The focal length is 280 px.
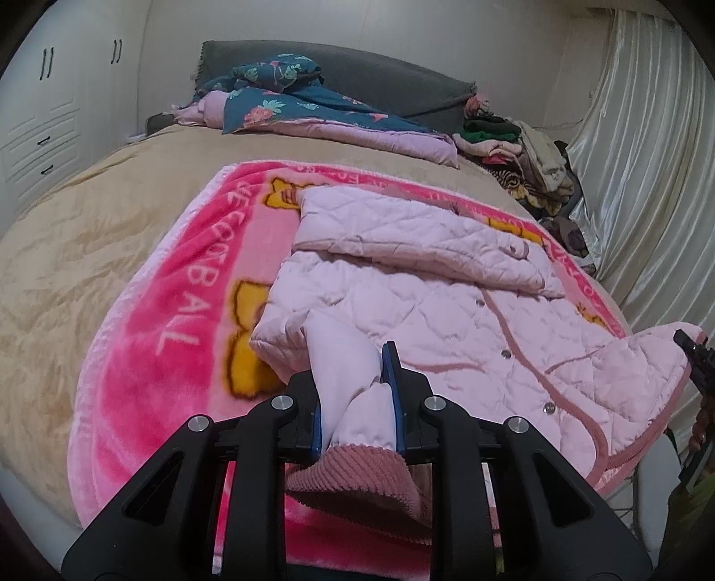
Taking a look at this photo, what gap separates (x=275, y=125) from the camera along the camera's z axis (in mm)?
1092

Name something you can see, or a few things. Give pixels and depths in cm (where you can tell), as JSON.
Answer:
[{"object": "pink teddy-bear blanket", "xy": [179, 313], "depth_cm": 27.3}, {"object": "blue floral quilt", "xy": [291, 103], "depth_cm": 111.1}, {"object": "curtain", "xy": [648, 179]}, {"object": "light pink quilted jacket", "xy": [447, 313], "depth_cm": 33.8}, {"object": "grey headboard", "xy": [380, 85], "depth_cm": 165.4}]

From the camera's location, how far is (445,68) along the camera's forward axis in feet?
5.526

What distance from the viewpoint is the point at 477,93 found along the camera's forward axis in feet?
5.713

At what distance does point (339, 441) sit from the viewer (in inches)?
2.76

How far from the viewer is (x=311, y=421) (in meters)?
0.076

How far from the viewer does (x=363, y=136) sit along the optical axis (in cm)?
118.1

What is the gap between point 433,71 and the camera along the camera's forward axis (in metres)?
1.701

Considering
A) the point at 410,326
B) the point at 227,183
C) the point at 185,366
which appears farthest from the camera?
the point at 227,183

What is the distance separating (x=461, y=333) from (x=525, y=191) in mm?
1813

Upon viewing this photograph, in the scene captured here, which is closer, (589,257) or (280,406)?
(280,406)

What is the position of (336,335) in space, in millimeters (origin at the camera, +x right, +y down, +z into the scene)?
(-9, 22, 116)

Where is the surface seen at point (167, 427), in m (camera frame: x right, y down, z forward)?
(-0.168, 0.126, 0.175)

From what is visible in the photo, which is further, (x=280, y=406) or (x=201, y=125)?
(x=201, y=125)

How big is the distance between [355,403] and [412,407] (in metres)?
0.018

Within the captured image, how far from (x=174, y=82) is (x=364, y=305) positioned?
2.645m

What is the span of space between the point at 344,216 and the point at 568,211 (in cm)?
207.0

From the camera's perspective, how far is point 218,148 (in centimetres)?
85.4
